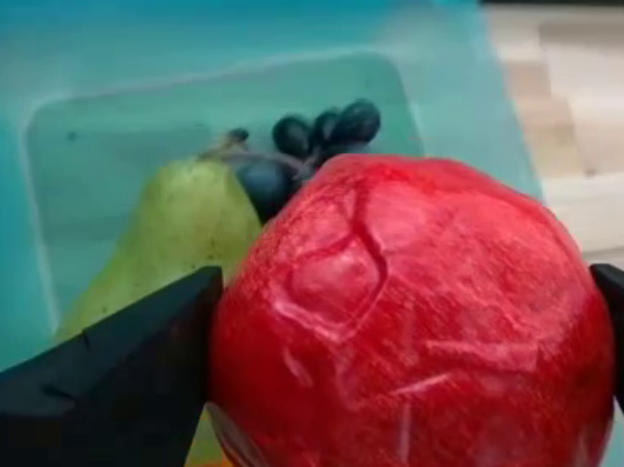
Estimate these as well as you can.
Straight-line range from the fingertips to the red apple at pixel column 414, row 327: 1.2 in.
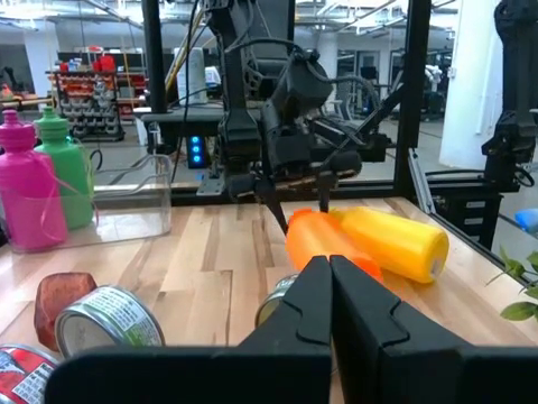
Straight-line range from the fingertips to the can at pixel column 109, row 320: 8.8 in.
